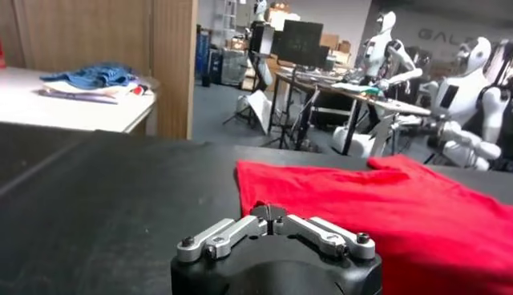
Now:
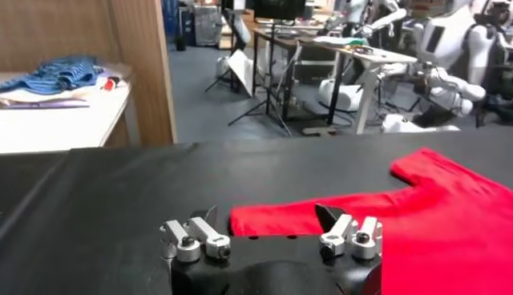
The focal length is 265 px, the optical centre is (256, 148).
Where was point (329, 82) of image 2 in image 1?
[343, 129]
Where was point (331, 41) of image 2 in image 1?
[348, 87]
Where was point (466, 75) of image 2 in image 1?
[480, 134]
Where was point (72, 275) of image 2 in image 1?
[77, 218]
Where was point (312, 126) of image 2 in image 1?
hidden
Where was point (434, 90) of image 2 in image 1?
[447, 144]
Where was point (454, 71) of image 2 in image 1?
[468, 129]
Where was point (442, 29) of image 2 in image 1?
[456, 88]
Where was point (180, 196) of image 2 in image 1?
[187, 178]
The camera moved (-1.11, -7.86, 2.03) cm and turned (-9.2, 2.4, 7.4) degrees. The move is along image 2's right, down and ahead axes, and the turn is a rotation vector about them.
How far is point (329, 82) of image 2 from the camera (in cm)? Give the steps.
In image 1: (343, 129)
Lens distortion: small
With the camera's turn undone = (343, 129) rotated by (9.2, -2.4, -7.4) degrees = (327, 75)
Disparity in y = 75 - 82 = -7 px, too small to triangulate
Estimated depth ~ 295.2 cm
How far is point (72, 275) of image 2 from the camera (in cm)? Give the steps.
In image 1: (77, 218)
Lens distortion: small
With the camera's turn undone = (77, 218) rotated by (9.2, -2.4, -7.4) degrees = (75, 198)
Disparity in y = 198 - 275 = -77 px
Pixels from centre = 198 - 148 = 50 px
Depth = (focal length * move down - pixels from centre * move ahead) / disparity = (265 * (-7.86) - 50 * 2.03) / (-77) = (-2082.9 - 101.5) / (-77) = -2184.4 / (-77) = 28.4 cm
